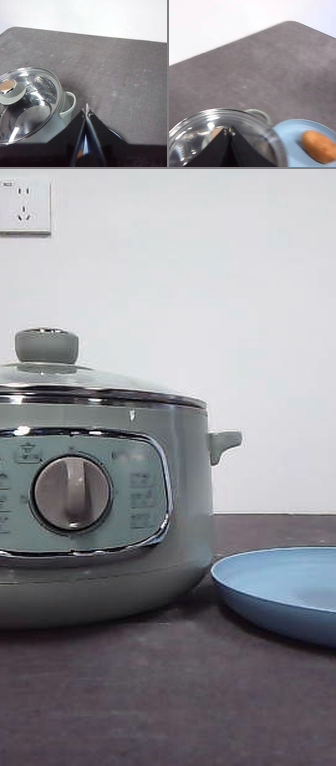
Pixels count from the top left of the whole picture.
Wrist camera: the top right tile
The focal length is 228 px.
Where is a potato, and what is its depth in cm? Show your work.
Location: (321, 146)
Endpoints: (311, 157), (327, 137)
Span in the image = √((327 − 311)² + (157 − 137)²) = 26 px
Actual span ≈ 6.5 cm
Distance = focal length × actual span ÷ span in the image = 228 × 6.5 ÷ 26 = 57.0 cm
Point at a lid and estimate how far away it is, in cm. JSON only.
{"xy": [185, 140], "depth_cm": 46.7}
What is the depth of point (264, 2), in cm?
104.5
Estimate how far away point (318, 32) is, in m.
1.093
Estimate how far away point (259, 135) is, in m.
0.479
